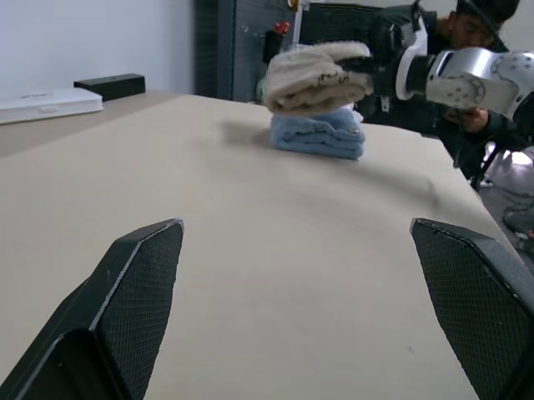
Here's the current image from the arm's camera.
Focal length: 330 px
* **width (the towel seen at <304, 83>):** 3.7 inches
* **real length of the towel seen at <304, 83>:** 5.2 inches
